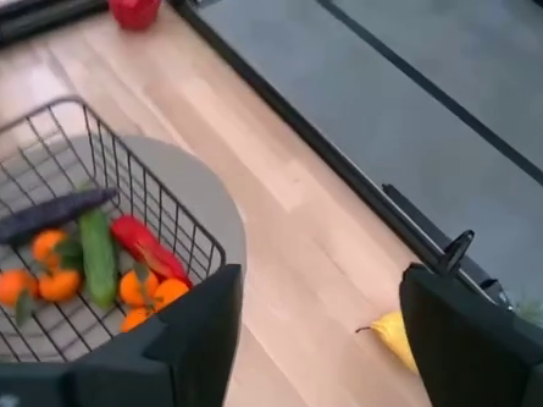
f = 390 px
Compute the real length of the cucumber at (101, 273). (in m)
0.124
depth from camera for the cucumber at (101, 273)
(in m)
0.447
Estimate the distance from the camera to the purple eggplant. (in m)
0.469
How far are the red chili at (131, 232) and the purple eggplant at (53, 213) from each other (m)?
0.094
